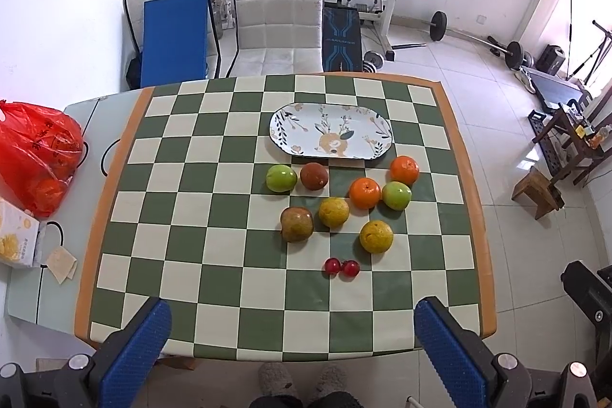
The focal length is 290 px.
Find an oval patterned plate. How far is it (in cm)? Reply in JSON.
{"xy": [307, 129], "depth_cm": 65.5}
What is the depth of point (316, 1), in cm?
104.2
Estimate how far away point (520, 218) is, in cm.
136.9
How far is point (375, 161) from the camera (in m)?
0.632
